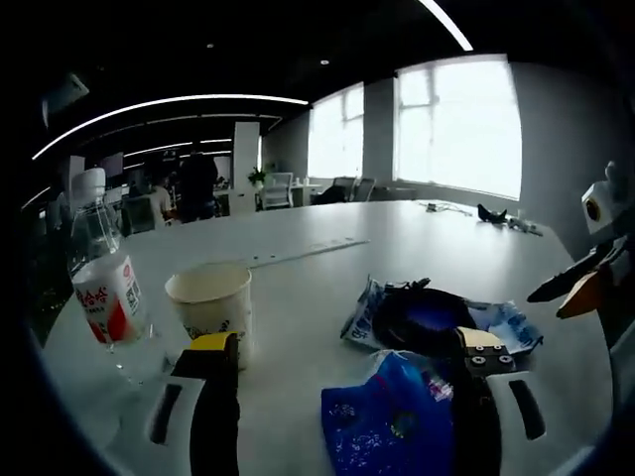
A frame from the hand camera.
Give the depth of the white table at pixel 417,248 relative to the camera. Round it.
around 0.46 metres
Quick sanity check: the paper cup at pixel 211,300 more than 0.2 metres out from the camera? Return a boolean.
false
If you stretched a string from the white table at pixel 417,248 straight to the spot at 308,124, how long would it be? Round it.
around 4.63 metres
